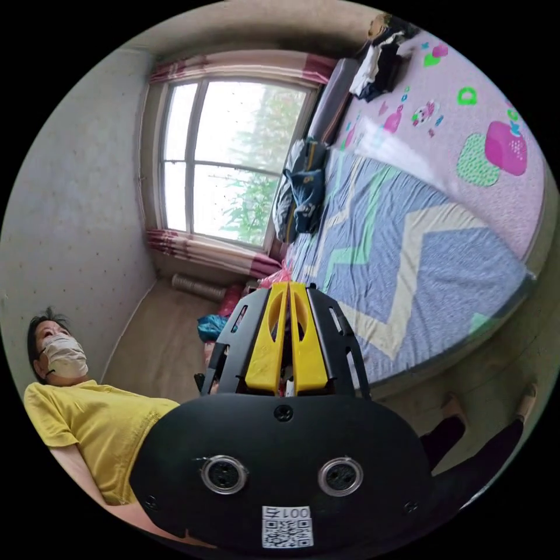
excess range of point (234, 235) relative to point (199, 185) (m)	0.51
point (230, 209) camera depth (m)	2.08
Euclidean distance point (234, 235) to point (142, 293) (m)	1.83
point-to-point distance point (199, 185)–point (240, 382) (m)	2.50
point (142, 293) depth estimate (m)	2.16
point (240, 382) depth value (m)	0.06
point (256, 272) distance from lens (m)	2.10
point (256, 270) to point (230, 209) dist (m)	0.96
